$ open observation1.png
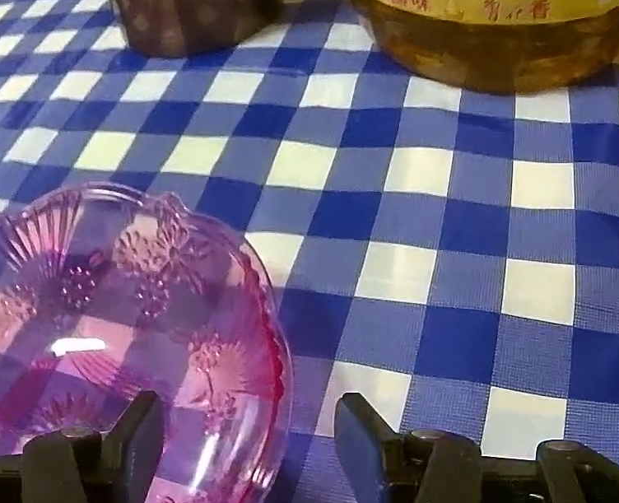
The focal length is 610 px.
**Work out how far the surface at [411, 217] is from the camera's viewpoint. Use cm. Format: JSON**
{"estimate_cm": 25.6}

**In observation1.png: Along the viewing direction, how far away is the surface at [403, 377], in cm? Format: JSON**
{"estimate_cm": 21.1}

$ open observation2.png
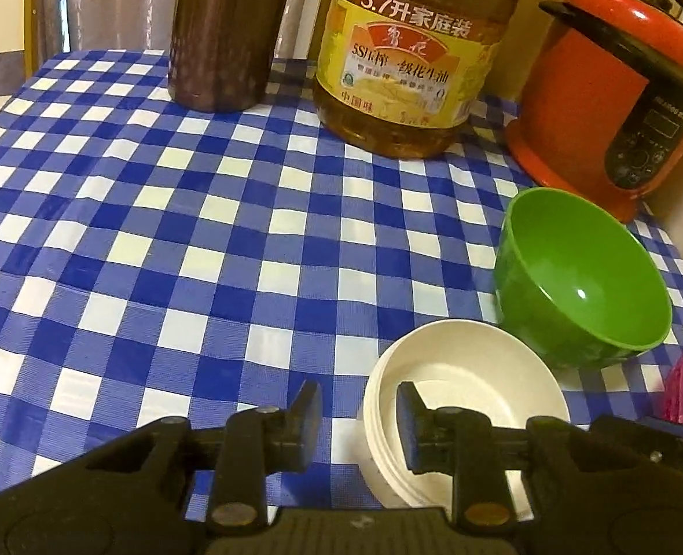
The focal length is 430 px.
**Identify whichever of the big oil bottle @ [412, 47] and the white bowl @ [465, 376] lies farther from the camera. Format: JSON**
{"estimate": "big oil bottle"}

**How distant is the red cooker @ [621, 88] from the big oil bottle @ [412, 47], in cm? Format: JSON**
{"estimate_cm": 21.5}

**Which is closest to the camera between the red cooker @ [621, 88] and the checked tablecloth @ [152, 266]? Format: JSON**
{"estimate": "checked tablecloth"}

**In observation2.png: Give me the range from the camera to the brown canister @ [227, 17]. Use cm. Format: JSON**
{"estimate_cm": 34.9}

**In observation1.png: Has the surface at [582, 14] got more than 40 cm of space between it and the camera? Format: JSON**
{"estimate": false}

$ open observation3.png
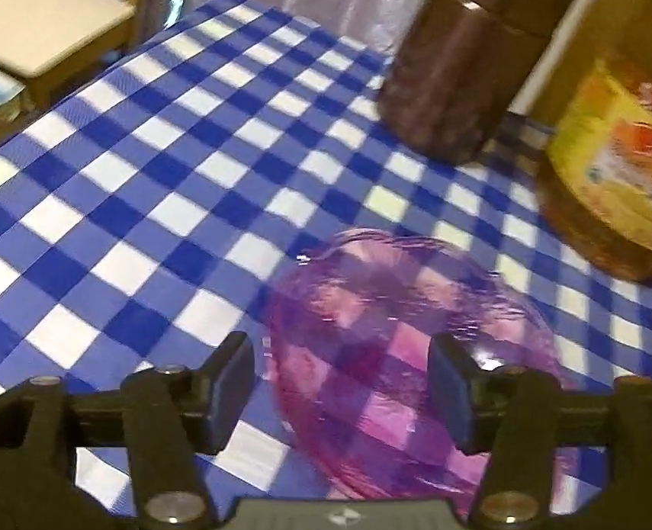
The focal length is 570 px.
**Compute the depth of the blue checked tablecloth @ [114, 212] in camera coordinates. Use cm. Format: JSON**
{"estimate_cm": 32.9}

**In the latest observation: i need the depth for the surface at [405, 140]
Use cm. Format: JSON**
{"estimate_cm": 48.8}

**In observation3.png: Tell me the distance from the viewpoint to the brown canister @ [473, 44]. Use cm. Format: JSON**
{"estimate_cm": 41.9}

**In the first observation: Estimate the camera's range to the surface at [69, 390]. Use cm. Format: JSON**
{"estimate_cm": 22.8}

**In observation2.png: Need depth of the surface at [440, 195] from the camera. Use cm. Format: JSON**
{"estimate_cm": 40.5}

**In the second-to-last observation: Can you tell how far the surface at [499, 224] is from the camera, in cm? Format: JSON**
{"estimate_cm": 39.7}

